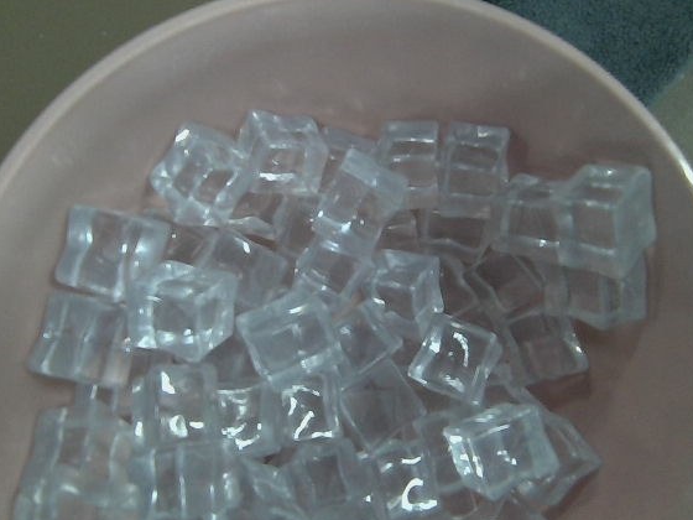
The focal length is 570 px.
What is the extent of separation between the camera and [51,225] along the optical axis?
152 millimetres

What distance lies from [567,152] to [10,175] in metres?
0.152

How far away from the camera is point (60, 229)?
157mm

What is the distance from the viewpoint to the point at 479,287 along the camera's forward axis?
201mm

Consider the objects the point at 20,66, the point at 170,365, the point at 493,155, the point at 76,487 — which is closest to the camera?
the point at 76,487

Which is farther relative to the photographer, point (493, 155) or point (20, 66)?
point (20, 66)

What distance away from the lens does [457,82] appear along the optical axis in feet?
0.571

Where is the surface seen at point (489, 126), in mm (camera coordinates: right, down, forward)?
(46, -43, 185)

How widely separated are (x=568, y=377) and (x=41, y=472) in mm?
163

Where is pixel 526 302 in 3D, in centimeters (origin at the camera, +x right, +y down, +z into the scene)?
(6.2, 1.5, 19.9)

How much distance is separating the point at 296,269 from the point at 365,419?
55 mm

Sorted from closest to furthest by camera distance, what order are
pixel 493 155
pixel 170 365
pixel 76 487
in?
pixel 76 487, pixel 170 365, pixel 493 155

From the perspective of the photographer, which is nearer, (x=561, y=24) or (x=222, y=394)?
(x=222, y=394)

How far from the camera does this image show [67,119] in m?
0.135

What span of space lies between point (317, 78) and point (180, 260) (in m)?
0.071

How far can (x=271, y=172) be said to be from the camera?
7.39 inches

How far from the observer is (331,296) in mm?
193

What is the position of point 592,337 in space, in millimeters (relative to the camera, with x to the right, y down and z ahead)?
(82, 26, 193)

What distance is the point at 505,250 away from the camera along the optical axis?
192 mm

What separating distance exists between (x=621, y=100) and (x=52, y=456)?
17.6 cm

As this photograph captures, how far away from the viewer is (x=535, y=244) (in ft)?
0.605

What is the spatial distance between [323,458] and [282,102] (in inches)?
4.50
